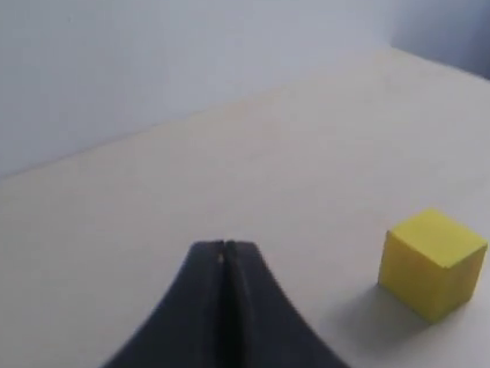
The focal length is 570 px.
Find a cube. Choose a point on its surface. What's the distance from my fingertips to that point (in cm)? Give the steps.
Where the fingertips would meet: at (231, 284), depth ≈ 12.0 cm
Cube: at (431, 256), depth ≈ 46.3 cm
Forward = object depth - fingertip depth = 46.3 - 12.0 = 34.3 cm
Right of the fingertips ≈ 16.7 cm
Down from the fingertips ≈ 6.8 cm
Straight-line distance = √(forward² + right² + down²) = √(34.3² + 16.7² + 6.8²) = 38.8 cm
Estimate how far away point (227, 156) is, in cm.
71.7
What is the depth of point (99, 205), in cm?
62.5
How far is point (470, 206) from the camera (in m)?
0.63
